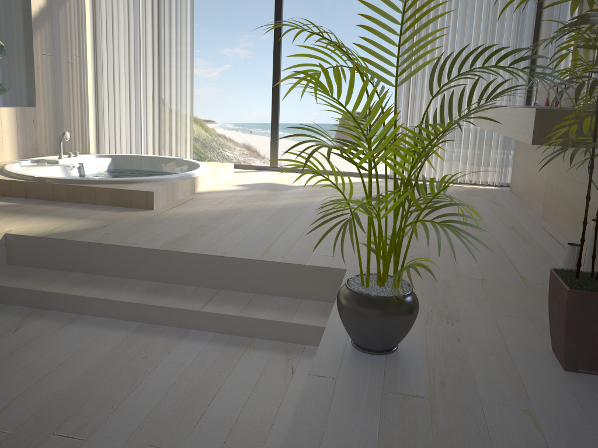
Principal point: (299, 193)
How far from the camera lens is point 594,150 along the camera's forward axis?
4.72 ft

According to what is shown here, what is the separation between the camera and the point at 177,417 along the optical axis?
66.3 inches

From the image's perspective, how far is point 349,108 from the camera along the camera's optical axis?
15.4 metres

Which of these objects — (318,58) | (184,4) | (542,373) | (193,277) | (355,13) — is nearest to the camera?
(542,373)

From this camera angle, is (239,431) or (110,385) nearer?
(239,431)

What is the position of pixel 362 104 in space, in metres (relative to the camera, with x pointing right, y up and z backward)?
(1.89, 2.63, -15.29)

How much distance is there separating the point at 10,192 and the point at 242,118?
468 inches

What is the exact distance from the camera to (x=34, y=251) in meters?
2.74

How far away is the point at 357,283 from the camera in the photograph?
1.63 meters

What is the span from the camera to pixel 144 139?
5.65 m

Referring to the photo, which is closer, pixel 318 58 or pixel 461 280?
pixel 318 58

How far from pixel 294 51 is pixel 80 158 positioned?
36.9 ft

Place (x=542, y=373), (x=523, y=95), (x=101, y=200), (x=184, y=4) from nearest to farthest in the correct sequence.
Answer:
(x=542, y=373) → (x=101, y=200) → (x=523, y=95) → (x=184, y=4)

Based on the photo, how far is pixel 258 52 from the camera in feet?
49.5

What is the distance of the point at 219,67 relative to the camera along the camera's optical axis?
1490 cm

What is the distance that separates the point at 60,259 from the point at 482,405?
221cm

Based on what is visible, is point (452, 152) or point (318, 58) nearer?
point (318, 58)

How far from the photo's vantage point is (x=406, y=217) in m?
1.57

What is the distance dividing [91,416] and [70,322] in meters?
0.76

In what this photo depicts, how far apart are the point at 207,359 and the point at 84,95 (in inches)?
173

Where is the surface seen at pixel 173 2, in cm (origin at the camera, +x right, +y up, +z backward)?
(-129, 196, -531)

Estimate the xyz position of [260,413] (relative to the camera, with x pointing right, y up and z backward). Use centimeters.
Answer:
(-13, -74, -172)

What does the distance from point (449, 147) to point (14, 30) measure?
4137 mm
